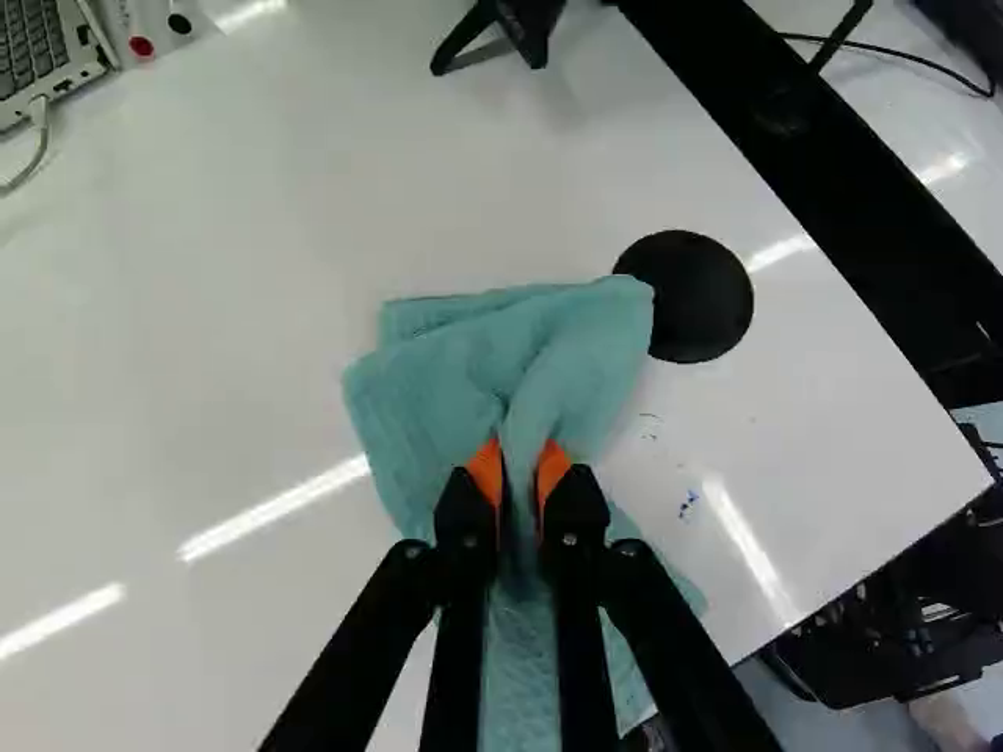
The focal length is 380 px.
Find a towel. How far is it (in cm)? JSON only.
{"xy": [535, 364], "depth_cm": 18.0}
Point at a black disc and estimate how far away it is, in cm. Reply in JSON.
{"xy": [701, 282], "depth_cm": 23.2}
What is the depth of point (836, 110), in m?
0.256
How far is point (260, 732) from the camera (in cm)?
18.5
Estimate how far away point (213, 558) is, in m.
0.204
